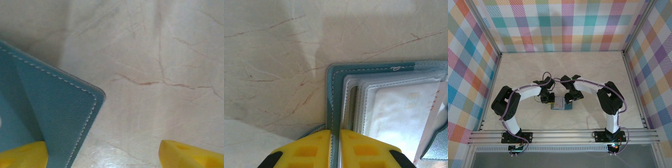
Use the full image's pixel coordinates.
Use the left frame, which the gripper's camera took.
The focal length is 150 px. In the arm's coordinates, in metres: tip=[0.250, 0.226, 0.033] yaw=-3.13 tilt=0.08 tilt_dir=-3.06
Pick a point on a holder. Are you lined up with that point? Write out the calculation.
Holder: pixel (53, 110)
Going straight down, the gripper lands at: (100, 125)
Offset right in the picture ≈ -0.027 m
Offset up in the picture ≈ 0.028 m
Picture right, in the arm's axes = (cos(yaw), sin(yaw)) = (cos(-3.13), sin(-3.13)) = (-1.000, -0.012)
Picture up, in the arm's axes = (-sin(yaw), cos(yaw)) = (0.012, -1.000)
Move = offset right × picture right + offset up × picture up = -0.027 × (-1.000, -0.012) + 0.028 × (0.012, -1.000) = (0.027, -0.028) m
Target = tip + move = (0.250, 0.226) + (0.027, -0.028) = (0.277, 0.198) m
Length of the move = √(0.027² + (-0.028)²) = 0.039 m
Lined up (within 0.02 m)? 0.039 ≥ 0.02, so no
